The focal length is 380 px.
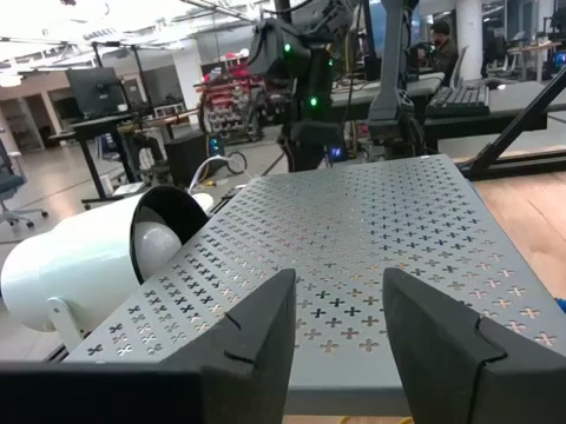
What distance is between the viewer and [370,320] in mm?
160

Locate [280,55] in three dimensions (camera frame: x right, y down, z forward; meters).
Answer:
(-0.003, -0.195, 0.480)

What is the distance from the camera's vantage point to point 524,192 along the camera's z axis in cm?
59.6

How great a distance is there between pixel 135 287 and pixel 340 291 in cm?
15.3

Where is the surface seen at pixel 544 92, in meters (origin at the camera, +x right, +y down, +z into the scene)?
(0.446, -0.205, 0.622)

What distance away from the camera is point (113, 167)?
4.85 m

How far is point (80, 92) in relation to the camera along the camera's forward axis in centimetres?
389.8

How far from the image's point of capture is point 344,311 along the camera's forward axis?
17.0 centimetres

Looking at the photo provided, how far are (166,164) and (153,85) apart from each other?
102.8cm

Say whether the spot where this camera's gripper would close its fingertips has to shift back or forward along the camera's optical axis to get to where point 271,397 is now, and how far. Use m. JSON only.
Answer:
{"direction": "back", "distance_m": 0.039}

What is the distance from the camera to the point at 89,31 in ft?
15.53

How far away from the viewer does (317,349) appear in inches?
5.94

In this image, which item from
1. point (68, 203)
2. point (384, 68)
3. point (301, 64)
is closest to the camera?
point (301, 64)

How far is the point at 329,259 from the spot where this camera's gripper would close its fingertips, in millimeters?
112

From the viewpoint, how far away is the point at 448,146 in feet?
3.44

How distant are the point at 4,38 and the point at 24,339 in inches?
167.70

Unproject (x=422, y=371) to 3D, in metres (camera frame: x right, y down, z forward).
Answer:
(0.029, 0.033, 0.077)

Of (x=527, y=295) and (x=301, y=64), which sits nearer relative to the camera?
(x=527, y=295)

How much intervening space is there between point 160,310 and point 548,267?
0.40 m

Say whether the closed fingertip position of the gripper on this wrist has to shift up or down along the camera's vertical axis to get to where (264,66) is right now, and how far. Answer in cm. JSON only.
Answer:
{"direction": "up", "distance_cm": 20.8}

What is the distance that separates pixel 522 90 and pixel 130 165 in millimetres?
4326

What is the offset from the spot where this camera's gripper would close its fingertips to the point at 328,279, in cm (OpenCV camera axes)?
(0.7, 1.5, 9.0)

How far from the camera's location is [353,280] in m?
0.19

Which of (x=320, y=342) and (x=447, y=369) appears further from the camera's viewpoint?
(x=320, y=342)

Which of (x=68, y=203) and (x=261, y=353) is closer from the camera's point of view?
(x=261, y=353)

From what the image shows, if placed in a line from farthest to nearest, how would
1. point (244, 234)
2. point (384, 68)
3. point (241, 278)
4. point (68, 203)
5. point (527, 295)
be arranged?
point (68, 203), point (384, 68), point (244, 234), point (241, 278), point (527, 295)

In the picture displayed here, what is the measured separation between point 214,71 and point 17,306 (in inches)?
196.07
